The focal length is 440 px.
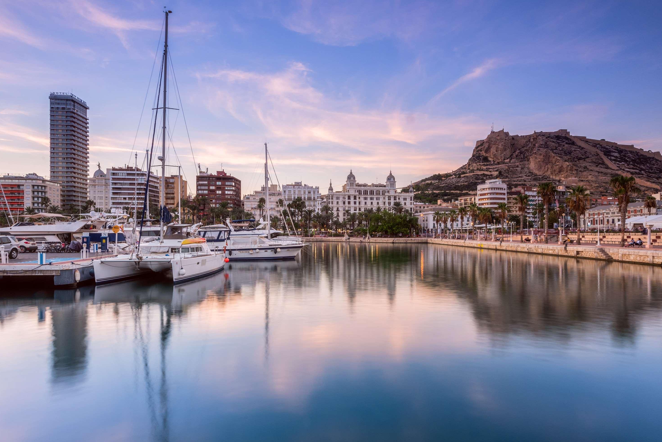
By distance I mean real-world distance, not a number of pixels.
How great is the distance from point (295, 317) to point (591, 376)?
12.2 m

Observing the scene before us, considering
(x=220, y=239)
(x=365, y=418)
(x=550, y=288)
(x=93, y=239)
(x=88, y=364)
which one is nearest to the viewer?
(x=365, y=418)

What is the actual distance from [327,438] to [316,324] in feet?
33.3

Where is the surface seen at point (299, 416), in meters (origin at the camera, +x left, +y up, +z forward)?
(0.71, -4.43, 9.96)

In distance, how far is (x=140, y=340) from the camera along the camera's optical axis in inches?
642

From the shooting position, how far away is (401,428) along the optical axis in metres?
9.35

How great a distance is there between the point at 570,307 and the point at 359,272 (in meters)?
21.6

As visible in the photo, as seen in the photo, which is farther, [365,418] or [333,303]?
[333,303]

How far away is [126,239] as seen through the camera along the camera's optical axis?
38.5m

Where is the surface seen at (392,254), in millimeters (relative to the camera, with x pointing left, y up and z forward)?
(-9939, -5379, 70509)

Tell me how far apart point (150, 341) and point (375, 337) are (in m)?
8.36

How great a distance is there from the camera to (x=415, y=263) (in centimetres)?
5131

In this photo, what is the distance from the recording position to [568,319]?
19225mm

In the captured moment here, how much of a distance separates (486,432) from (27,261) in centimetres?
2993

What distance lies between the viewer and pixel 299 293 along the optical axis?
1101 inches

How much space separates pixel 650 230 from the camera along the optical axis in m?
55.3

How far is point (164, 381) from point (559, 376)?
11007 mm

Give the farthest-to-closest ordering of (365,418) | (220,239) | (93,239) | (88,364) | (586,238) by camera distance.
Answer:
(586,238) > (220,239) > (93,239) > (88,364) > (365,418)

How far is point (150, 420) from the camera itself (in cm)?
985

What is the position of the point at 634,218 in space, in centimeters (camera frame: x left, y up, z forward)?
(-4688, 37, 6734)

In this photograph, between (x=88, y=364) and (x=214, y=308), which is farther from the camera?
(x=214, y=308)

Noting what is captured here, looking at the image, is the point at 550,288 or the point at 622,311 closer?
the point at 622,311

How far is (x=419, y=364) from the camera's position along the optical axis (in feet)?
44.0
